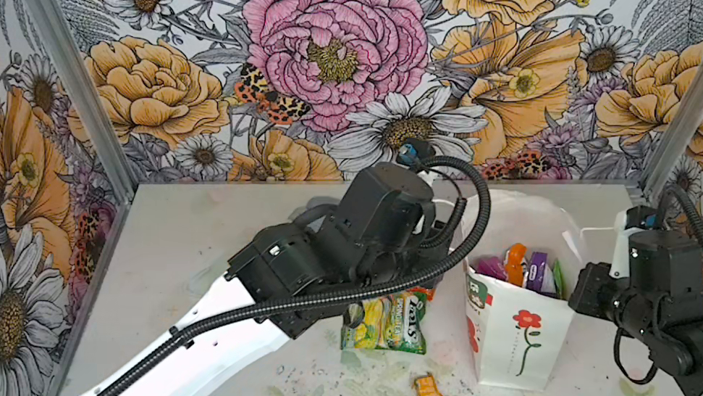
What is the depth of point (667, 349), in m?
0.528
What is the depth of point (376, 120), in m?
1.137
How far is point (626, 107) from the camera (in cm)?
112.9
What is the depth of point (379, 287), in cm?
41.2
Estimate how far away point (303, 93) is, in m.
1.082
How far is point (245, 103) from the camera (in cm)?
109.7
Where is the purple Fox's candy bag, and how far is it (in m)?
(535, 268), 0.857 m
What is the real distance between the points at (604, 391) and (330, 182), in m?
0.701
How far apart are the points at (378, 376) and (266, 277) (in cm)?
56.4
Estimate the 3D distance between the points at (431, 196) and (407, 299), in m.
0.563
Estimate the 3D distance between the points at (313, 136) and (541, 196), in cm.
52.0
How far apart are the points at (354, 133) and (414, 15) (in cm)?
28.0
